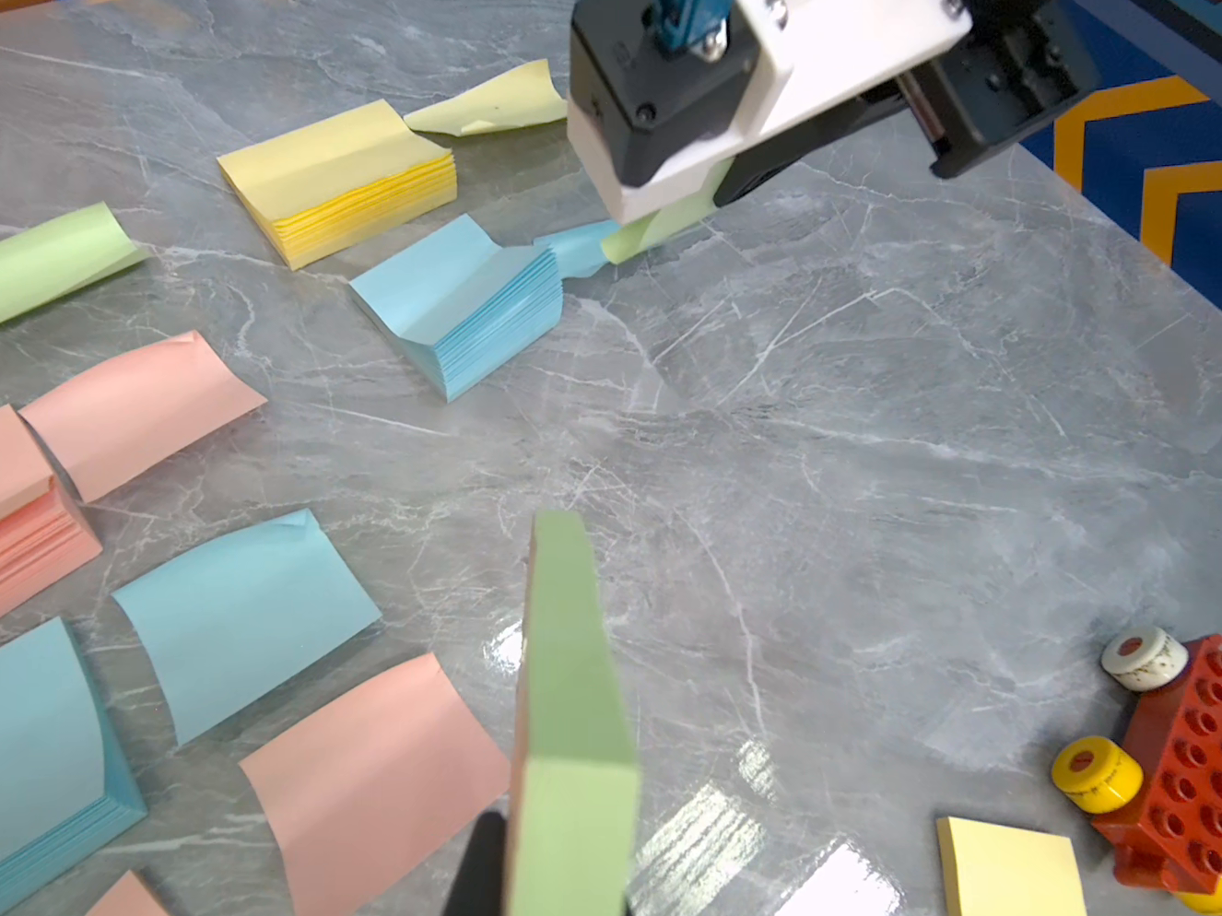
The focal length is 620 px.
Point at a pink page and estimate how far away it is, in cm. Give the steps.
Position in the image: (377, 778)
Edge pixels: (312, 714), (415, 866)
Apparent span = sqrt((415 - 312)^2 + (866 - 714)^2) = 184 px
Physical span: about 6.3 cm
Depth = focal length * physical span / apparent span = 620 * 6.3 / 184 = 21.2 cm
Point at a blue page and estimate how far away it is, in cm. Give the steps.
Position in the image: (254, 602)
Edge pixels: (201, 545), (281, 682)
Apparent span = sqrt((281 - 201)^2 + (682 - 545)^2) = 159 px
Physical span: about 6.2 cm
Depth = focal length * physical span / apparent span = 620 * 6.2 / 159 = 24.2 cm
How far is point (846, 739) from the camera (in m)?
0.259
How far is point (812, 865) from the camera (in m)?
0.238
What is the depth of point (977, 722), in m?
0.271
